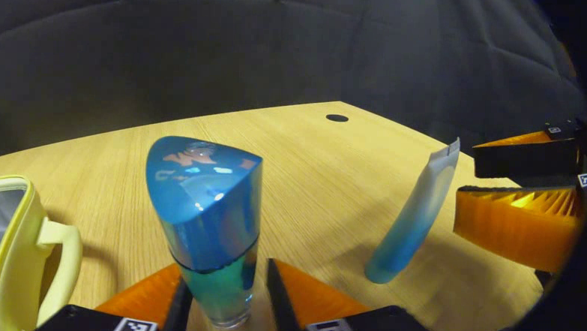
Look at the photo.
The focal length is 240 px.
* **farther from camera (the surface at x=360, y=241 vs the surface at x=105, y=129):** The surface at x=105, y=129.
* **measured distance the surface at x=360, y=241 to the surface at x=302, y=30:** 566mm.
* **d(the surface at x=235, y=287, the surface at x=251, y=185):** 61mm.
